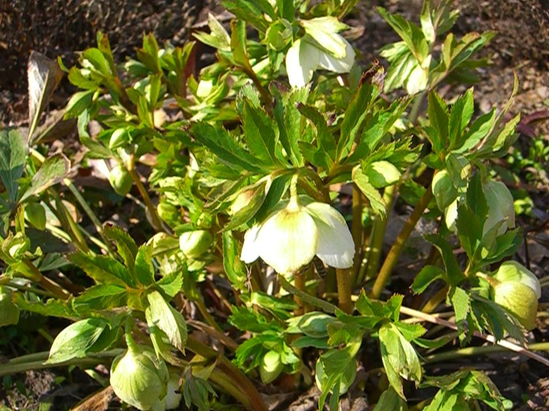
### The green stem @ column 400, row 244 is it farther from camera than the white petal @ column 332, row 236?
Yes.

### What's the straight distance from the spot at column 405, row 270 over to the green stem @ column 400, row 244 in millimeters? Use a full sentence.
The green stem @ column 400, row 244 lies at a distance from the spot at column 405, row 270 of about 118 mm.

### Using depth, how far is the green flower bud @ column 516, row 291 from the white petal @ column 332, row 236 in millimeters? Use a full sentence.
The green flower bud @ column 516, row 291 and the white petal @ column 332, row 236 are 118 mm apart.

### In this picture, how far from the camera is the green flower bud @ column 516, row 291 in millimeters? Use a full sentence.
The range from the camera to the green flower bud @ column 516, row 291 is 517 mm.

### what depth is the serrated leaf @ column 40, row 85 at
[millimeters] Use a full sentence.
The serrated leaf @ column 40, row 85 sits 695 mm from the camera.

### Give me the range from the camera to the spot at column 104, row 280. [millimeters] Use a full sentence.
The estimated depth of the spot at column 104, row 280 from the camera is 495 mm.

